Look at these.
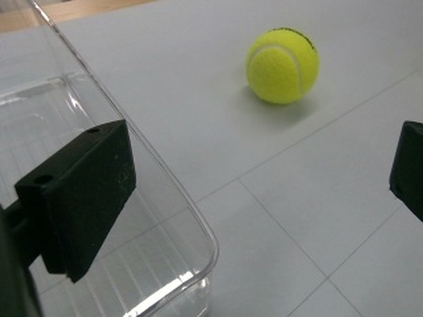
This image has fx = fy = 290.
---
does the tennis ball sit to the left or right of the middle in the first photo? right
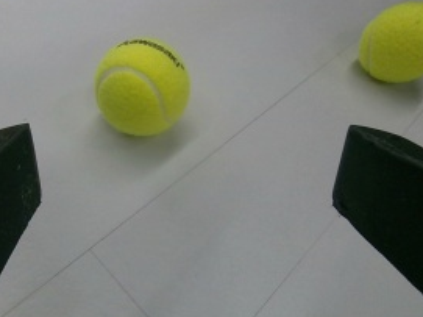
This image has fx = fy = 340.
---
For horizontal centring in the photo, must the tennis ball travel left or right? right
